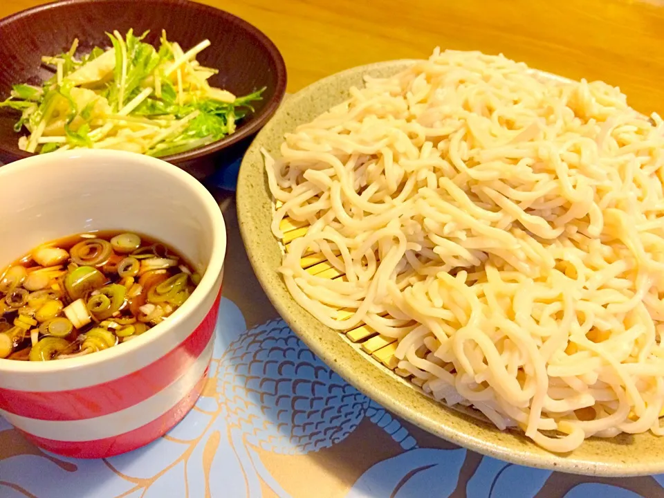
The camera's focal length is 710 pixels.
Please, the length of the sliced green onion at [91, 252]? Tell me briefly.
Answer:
It comes to about 1.5 centimetres.
